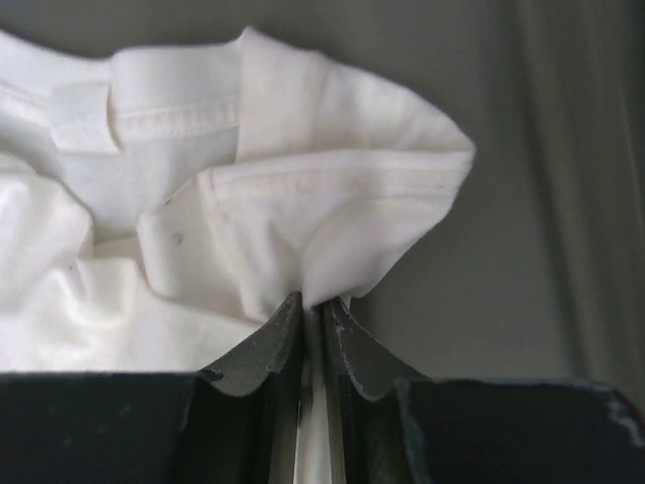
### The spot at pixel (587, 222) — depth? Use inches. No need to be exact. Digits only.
5

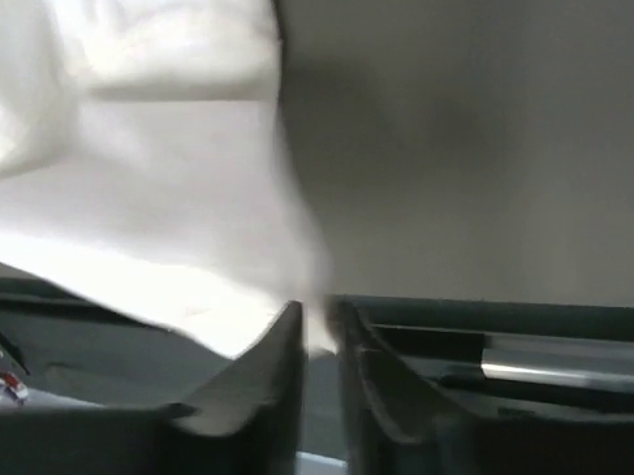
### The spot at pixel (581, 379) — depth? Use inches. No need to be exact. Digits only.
9

